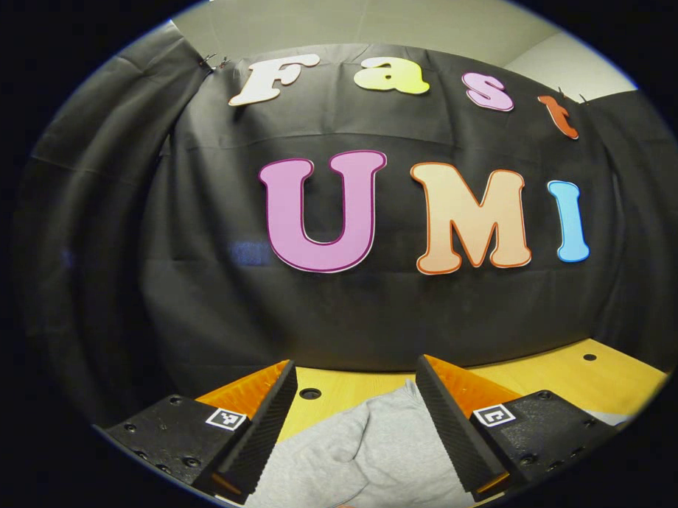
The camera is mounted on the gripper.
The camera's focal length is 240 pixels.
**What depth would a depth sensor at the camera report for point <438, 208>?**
It's 52.4 cm away.

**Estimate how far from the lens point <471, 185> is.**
Close to 51.9 cm.

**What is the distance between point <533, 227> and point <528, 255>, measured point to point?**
Straight line: 9.4 cm.

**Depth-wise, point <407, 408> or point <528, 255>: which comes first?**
Point <407, 408> is nearer the lens.

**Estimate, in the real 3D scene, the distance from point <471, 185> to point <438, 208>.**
Roughly 12.9 cm in a straight line.

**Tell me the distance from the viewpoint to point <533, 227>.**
Looks like 49.1 cm.

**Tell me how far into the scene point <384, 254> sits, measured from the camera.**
It's about 54.9 cm away.

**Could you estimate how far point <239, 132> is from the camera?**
Depth: 59.1 cm.

